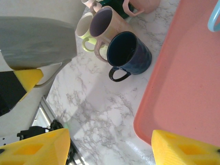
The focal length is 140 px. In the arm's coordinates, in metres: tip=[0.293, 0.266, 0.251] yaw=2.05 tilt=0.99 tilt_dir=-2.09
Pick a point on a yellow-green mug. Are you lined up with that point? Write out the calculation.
Yellow-green mug: at (84, 26)
Where the gripper would land, going straight down: (187, 134)
Offset right in the image ≈ -0.232 m
Offset up in the image ≈ 0.335 m
Image right, in the arm's axes = (cos(yaw), sin(yaw)) = (cos(2.05), sin(2.05)) = (-0.461, 0.887)
Image up, in the arm's axes = (-sin(yaw), cos(yaw)) = (-0.887, -0.461)
Move = offset right × image right + offset up × image up = -0.232 × (-0.461, 0.887) + 0.335 × (-0.887, -0.461) = (-0.190, -0.360) m
Goal = tip + move = (0.293, 0.266) + (-0.190, -0.360) = (0.103, -0.094) m
Length of the move = √((-0.190)² + (-0.360)²) = 0.407 m
Lined up (within 0.02 m)? 0.407 ≥ 0.02, so no
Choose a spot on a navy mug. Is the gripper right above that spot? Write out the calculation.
Navy mug: at (129, 53)
Where the gripper would land, going straight down: (187, 134)
Offset right in the image ≈ -0.114 m
Offset up in the image ≈ 0.219 m
Image right, in the arm's axes = (cos(yaw), sin(yaw)) = (cos(2.05), sin(2.05)) = (-0.461, 0.887)
Image up, in the arm's axes = (-sin(yaw), cos(yaw)) = (-0.887, -0.461)
Move = offset right × image right + offset up × image up = -0.114 × (-0.461, 0.887) + 0.219 × (-0.887, -0.461) = (-0.142, -0.202) m
Goal = tip + move = (0.293, 0.266) + (-0.142, -0.202) = (0.151, 0.064) m
Length of the move = √((-0.142)² + (-0.202)²) = 0.247 m
Lined up (within 0.02 m)? 0.247 ≥ 0.02, so no
